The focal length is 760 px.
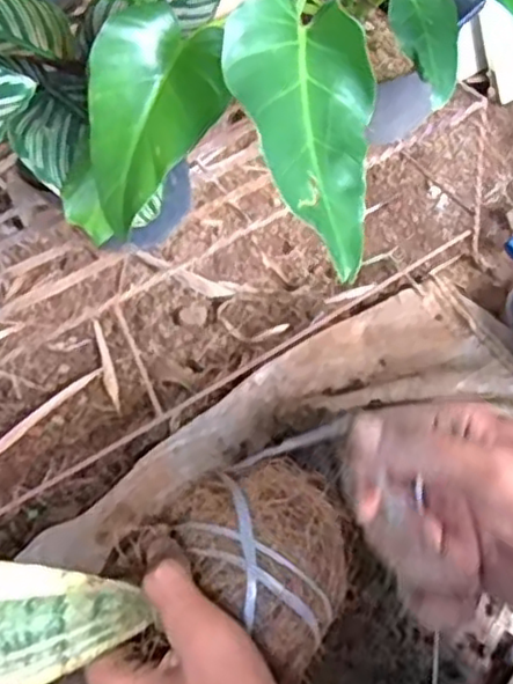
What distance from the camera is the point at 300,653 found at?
0.404m

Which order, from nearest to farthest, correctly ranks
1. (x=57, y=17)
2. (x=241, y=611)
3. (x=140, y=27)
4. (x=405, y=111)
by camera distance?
(x=241, y=611) → (x=140, y=27) → (x=57, y=17) → (x=405, y=111)

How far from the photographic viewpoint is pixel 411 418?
1.081 feet

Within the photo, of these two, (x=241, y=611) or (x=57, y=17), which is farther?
(x=57, y=17)

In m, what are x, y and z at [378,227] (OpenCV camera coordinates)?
(0.196, -0.185, 1.206)

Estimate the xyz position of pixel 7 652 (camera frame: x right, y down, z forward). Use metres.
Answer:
(-0.102, 0.126, 0.382)

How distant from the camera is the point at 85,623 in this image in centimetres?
40.0

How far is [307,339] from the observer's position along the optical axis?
104.6 cm

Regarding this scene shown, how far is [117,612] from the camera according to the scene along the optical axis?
1.334ft

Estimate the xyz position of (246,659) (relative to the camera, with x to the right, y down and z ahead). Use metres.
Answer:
(-0.001, 0.134, 0.378)

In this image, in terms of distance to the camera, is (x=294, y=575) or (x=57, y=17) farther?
(x=57, y=17)

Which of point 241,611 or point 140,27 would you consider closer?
point 241,611

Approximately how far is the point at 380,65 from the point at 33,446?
0.670 meters

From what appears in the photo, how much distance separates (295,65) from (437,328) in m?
0.611

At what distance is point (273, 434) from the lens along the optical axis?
986 millimetres

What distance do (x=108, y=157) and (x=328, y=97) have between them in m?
0.181

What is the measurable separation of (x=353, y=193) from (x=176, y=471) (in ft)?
1.886

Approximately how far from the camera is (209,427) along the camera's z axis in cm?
102.3

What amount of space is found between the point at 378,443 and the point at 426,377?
27.73 inches

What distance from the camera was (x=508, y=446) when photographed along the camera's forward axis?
31.7 cm

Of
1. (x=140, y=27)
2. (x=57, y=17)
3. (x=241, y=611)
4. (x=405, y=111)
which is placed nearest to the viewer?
(x=241, y=611)

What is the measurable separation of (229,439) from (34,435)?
10.60 inches

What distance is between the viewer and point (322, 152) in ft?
1.616
